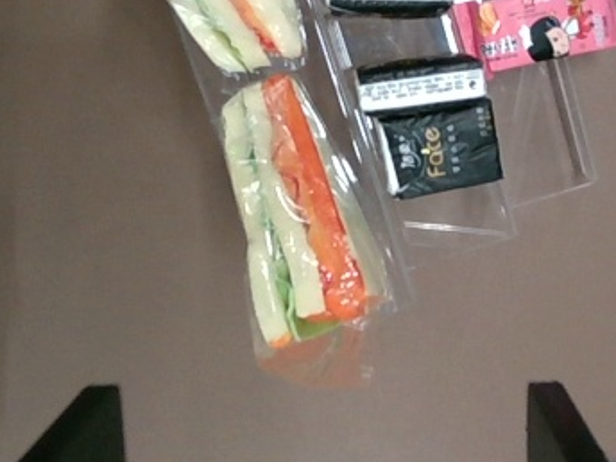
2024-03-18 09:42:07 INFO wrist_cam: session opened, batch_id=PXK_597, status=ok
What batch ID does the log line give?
PXK_597

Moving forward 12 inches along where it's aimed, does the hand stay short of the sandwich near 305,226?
no

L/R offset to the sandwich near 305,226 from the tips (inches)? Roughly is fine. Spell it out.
left by one inch

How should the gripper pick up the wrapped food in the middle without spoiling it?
Grip it gently across its sides so the soft filling isn't squashed and the clear wrapper doesn't tear.

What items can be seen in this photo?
There are two wrapped sandwiches, some black packets, a pink packet with a cartoon face, clear plastic trays and two dark gripper fingers on a brown surface.

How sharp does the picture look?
Slightly soft and low resolution

